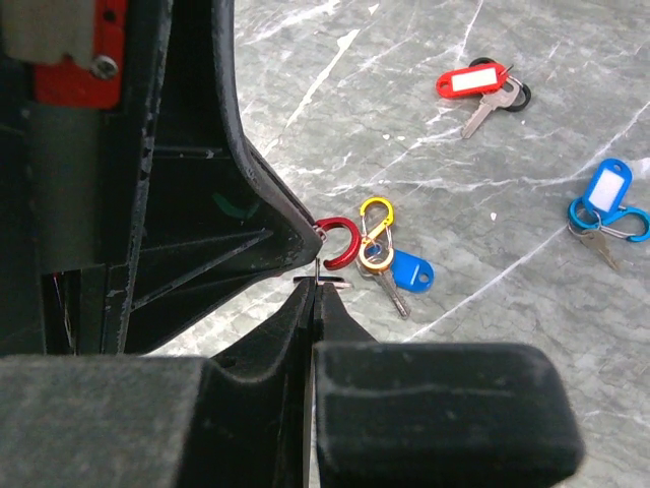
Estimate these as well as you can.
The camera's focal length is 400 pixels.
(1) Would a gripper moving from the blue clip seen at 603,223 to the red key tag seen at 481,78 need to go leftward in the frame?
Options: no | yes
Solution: yes
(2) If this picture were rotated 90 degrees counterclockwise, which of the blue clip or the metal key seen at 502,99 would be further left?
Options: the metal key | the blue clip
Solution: the metal key
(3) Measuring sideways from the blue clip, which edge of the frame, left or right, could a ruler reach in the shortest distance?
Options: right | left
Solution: right
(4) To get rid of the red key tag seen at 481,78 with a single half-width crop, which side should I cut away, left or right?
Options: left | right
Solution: right
